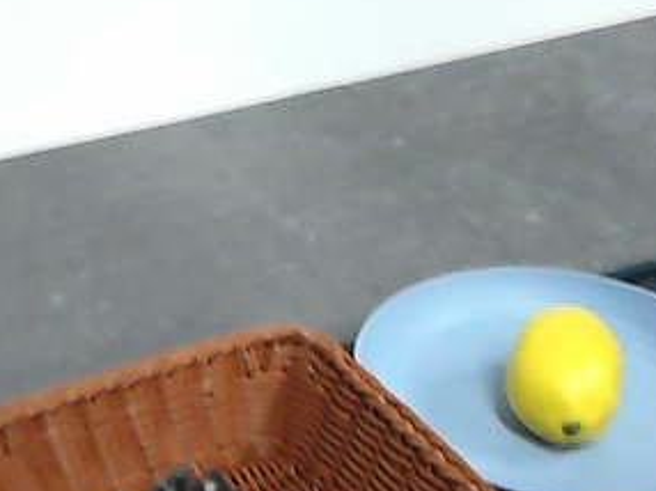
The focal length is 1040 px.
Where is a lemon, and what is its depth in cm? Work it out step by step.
Location: (567, 370)
Opposite edges: (544, 440), (587, 311)
Apparent size = sqrt((587 - 544)**2 + (440 - 311)**2) = 136 px
True size ~ 7.1 cm
Distance from the camera = focal length * true size / apparent size = 1040 * 7.1 / 136 = 54.3 cm
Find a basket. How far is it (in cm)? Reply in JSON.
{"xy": [276, 409], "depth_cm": 51.5}
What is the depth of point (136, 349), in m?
0.610
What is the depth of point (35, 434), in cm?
47.3
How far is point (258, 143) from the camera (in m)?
0.832
